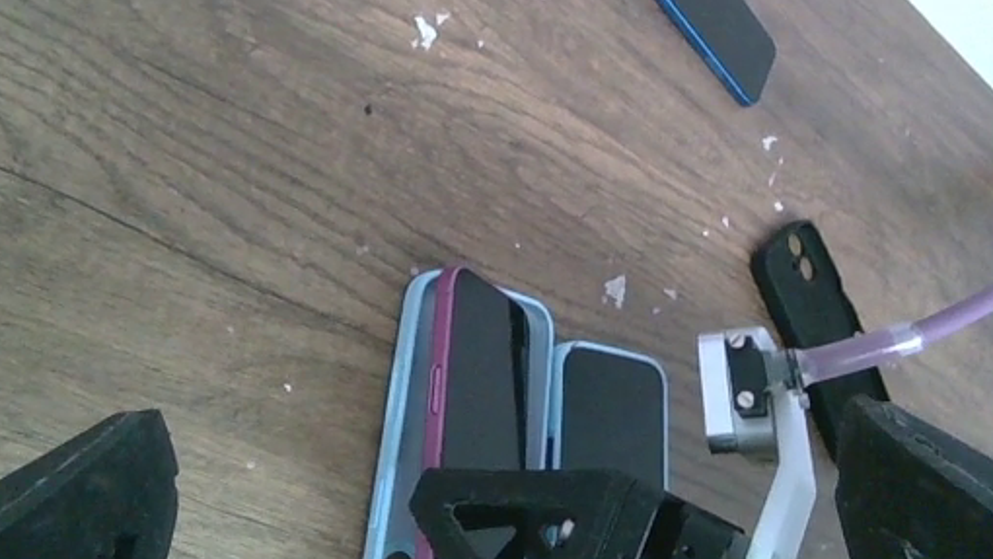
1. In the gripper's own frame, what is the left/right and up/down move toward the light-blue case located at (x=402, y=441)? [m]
Left 0.039 m, down 0.148 m.
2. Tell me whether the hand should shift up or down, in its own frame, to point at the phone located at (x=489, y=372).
Down.
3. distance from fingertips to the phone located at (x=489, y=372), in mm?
222 mm.
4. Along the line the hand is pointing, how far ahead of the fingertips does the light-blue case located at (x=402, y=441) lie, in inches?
6.1 in.
